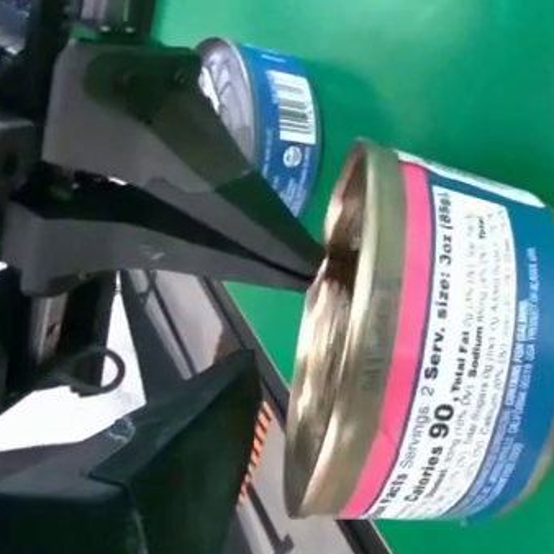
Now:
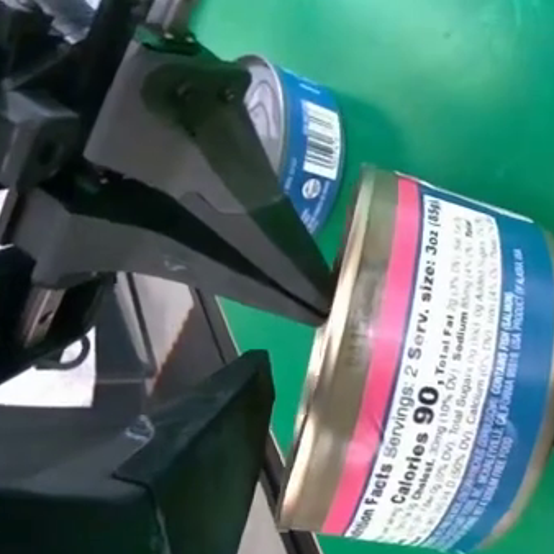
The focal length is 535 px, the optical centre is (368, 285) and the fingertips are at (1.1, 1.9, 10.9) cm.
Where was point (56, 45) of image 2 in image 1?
out of view
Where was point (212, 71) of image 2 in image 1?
[155, 56]
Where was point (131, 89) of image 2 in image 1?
[73, 85]
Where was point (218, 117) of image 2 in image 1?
[173, 101]
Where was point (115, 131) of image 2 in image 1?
[66, 129]
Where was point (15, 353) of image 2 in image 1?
[29, 368]
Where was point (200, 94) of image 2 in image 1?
[147, 80]
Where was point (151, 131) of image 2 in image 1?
[102, 124]
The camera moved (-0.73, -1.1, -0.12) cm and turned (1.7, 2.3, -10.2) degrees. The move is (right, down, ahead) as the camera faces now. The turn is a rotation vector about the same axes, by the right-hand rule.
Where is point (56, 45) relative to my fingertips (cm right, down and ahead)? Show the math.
Match in image 1: out of view, so can't triangulate
Depth by eye ≈ 13.3 cm
Right of the camera ≈ -7.9 cm
Down from the camera ≈ -6.1 cm
Offset = (right, down, depth) − fingertips = (-7.9, -6.1, 13.3) − (1.1, 1.9, 10.9) = (-9.0, -8.0, 2.4) cm
Is that point where the fingertips would close? no
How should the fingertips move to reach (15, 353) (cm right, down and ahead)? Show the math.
Match in image 1: (29, 368)
Lens distortion: small
Corrected for the turn = (29, 368) rotated by (-1.7, -2.3, 10.2) degrees = (-14, 321)
Shift in y = 321 − 353 = -32 px
Pixels from centre = 321 − 285 = 36 px
Depth = (focal length × move down − pixels from centre × move ahead) / shift = (535 × (-1.1) − 36 × (-0.12)) / (-32) = (-588.5 − (-4.32)) / (-32) = -584.18 / (-32) = 18.3 cm
Right of the camera = (x − centre x) × depth / focal length = (15 − 368) × 18.3 / 535 = -12.1 cm
Down from the camera = (y − centre y) × depth / focal length = (353 − 285) × 18.3 / 535 = 2.3 cm
Offset = (right, down, depth) − fingertips = (-12.1, 2.3, 18.3) − (1.1, 1.9, 10.9) = (-13.2, 0.4, 7.4) cm
Is that point where the fingertips would close? no
